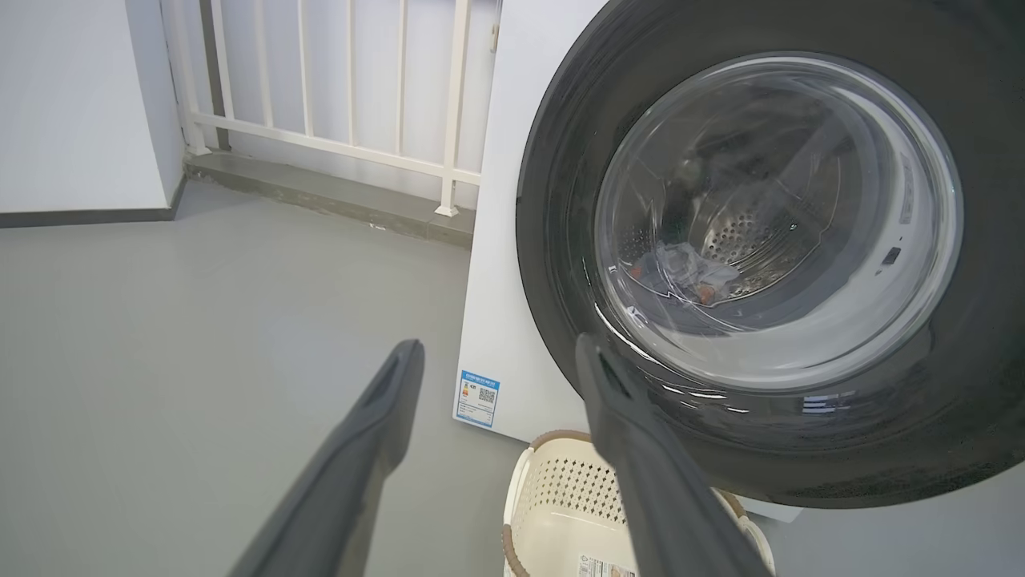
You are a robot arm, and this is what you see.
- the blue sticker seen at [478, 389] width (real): 5.9 centimetres
